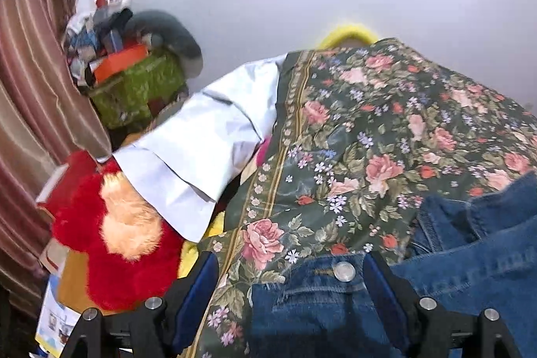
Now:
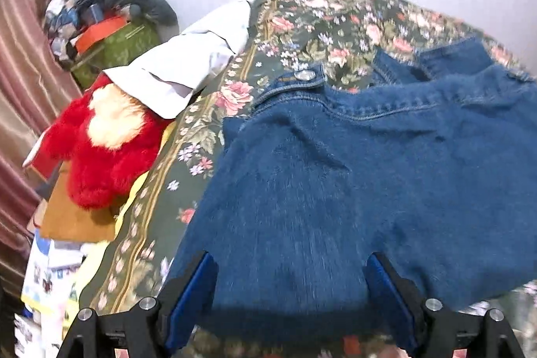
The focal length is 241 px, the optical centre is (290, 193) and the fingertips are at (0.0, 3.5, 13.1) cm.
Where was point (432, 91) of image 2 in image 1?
[473, 262]
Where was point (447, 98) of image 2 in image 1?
[486, 269]
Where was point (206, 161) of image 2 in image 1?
[236, 328]
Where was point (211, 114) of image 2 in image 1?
[238, 269]
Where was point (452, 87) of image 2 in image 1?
[493, 255]
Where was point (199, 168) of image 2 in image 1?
[230, 336]
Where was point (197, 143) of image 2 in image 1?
[226, 306]
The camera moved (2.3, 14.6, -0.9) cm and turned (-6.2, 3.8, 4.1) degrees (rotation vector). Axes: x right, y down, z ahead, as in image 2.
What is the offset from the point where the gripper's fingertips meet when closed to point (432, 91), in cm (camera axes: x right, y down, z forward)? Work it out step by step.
Match in image 1: (473, 262)
Lens distortion: too large to triangulate
Depth by eye ≈ 21.2 cm
Right of the camera ≈ 15.5 cm
Down from the camera ≈ -11.1 cm
Offset = (right, down, depth) - fingertips = (15.5, -11.1, 21.2) - (0.0, 3.5, 13.1) = (15.5, -14.6, 8.1) cm
Between the fingers? no
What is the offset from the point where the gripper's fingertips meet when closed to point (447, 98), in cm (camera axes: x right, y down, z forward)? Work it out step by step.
Match in image 1: (486, 269)
Lens distortion: too large to triangulate
Depth by eye ≈ 20.3 cm
Right of the camera ≈ 16.8 cm
Down from the camera ≈ -10.1 cm
Offset = (right, down, depth) - fingertips = (16.8, -10.1, 20.3) - (0.0, 3.5, 13.1) = (16.8, -13.6, 7.2) cm
Between the fingers? no
